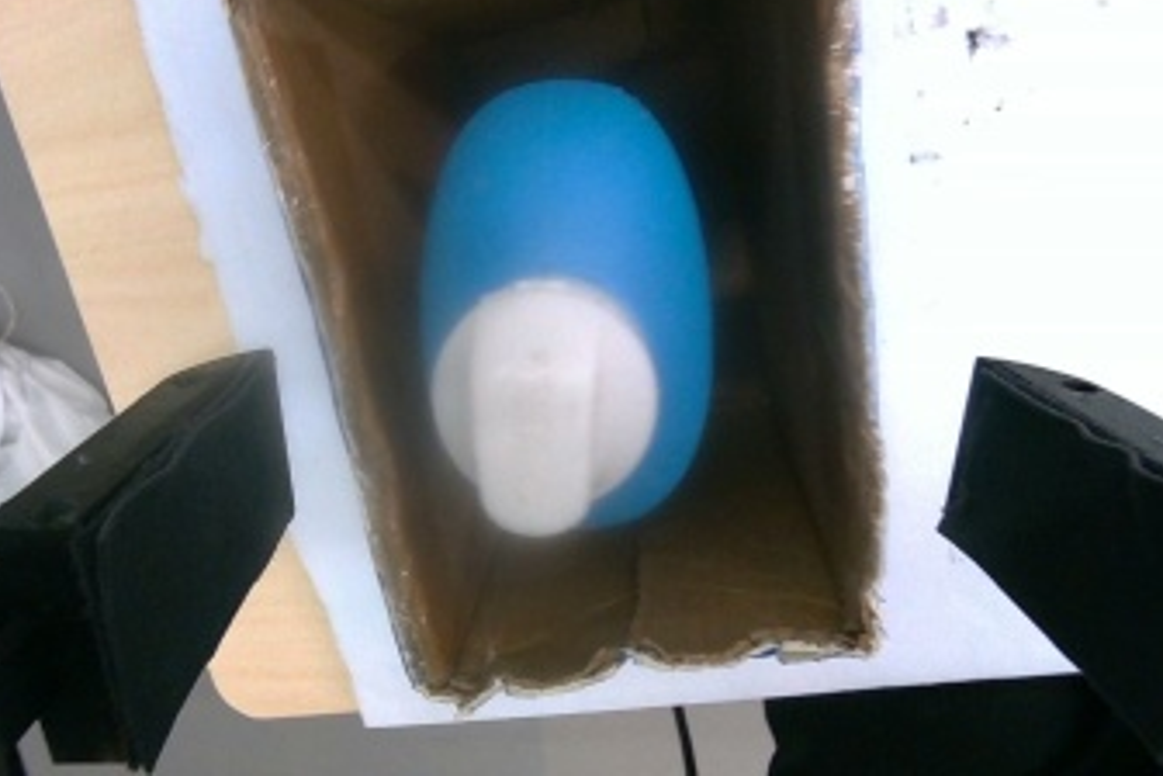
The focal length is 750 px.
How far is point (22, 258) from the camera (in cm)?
103.1
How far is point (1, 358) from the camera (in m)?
1.042
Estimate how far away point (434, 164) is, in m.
0.213
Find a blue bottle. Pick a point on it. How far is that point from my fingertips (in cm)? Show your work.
Where the fingertips would meet: at (612, 404), depth ≈ 11.2 cm
Blue bottle: at (565, 299), depth ≈ 10.4 cm
Ahead = object depth − fingertip depth = 10.4 − 11.2 = -0.8 cm
Right of the fingertips ≈ -0.7 cm
Down from the fingertips ≈ -1.5 cm
Total distance = √(ahead² + right² + down²) = √((-0.8)² + (-0.7)² + (-1.5)²) = 1.8 cm
